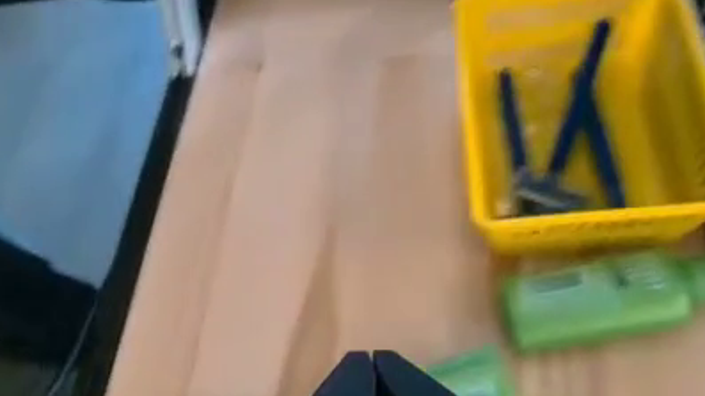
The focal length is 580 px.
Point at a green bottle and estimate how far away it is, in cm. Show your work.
Position in the image: (629, 295)
Edge pixels: (609, 260), (623, 333)
Size in the image = sqrt((623 - 609)^2 + (333 - 260)^2) = 74 px
True size ≈ 3.4 cm
Distance from the camera = focal length * true size / size in the image = 580 * 3.4 / 74 = 26.6 cm
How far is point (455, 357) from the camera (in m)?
0.292
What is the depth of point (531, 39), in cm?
33.5
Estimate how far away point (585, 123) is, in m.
0.318
